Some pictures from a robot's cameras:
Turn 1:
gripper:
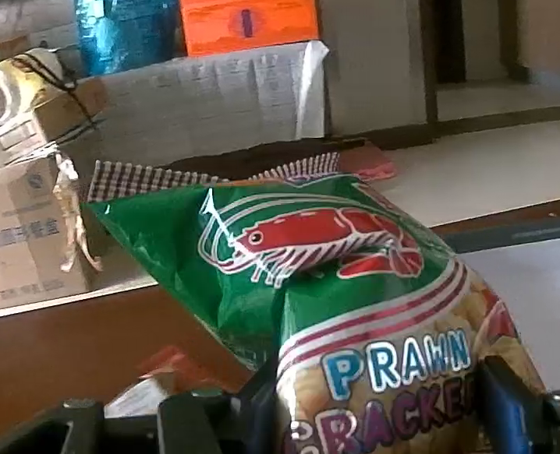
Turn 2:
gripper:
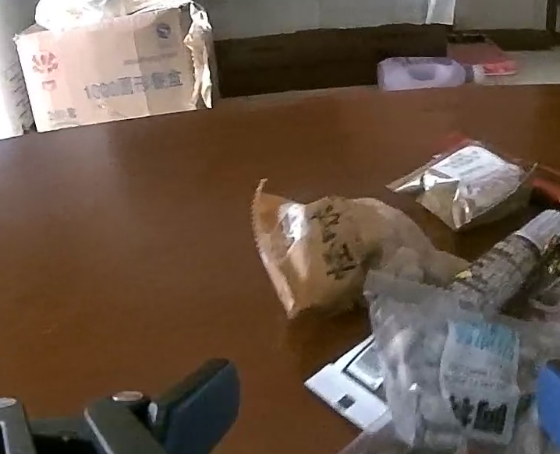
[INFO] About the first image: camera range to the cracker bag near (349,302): 0.13 m
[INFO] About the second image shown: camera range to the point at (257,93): 1.94 m
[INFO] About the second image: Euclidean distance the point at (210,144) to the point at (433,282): 0.23 m
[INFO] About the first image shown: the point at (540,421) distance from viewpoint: 0.09 m
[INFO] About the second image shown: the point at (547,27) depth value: 2.18 m
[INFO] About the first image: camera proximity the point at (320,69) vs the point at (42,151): the point at (42,151)
